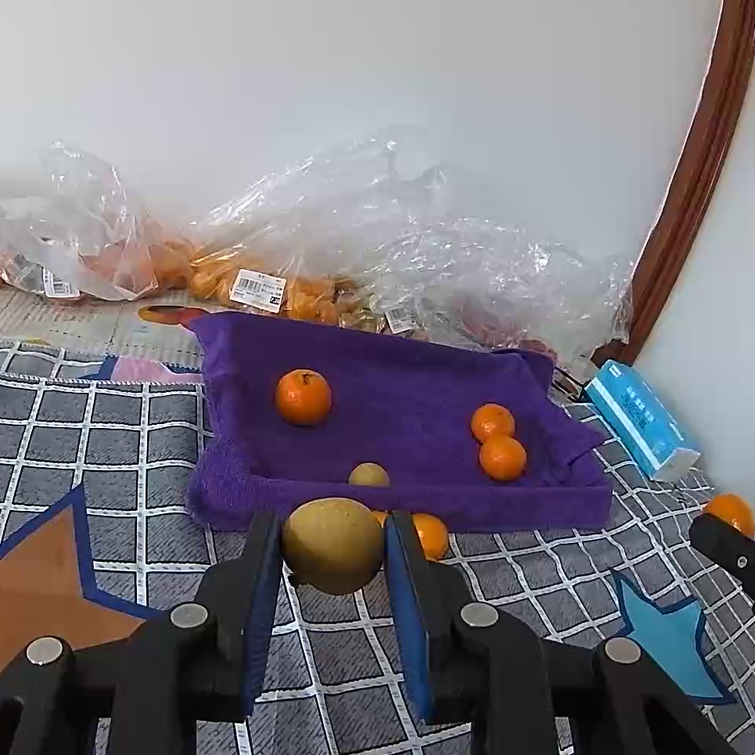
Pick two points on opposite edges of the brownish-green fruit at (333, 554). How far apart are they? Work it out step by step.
True span: about 2.4 cm
Opposite edges: (333, 498), (333, 595)
Span in pixels = 595 - 498 = 97 px
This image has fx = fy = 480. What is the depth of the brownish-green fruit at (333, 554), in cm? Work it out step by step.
Depth = focal length * true span / span in pixels = 480 * 2.4 / 97 = 11.9 cm
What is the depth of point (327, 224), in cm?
50.8
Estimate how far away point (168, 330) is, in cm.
42.8
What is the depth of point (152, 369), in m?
0.38
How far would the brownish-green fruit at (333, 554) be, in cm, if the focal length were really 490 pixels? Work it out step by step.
Depth = focal length * true span / span in pixels = 490 * 2.4 / 97 = 12.1 cm
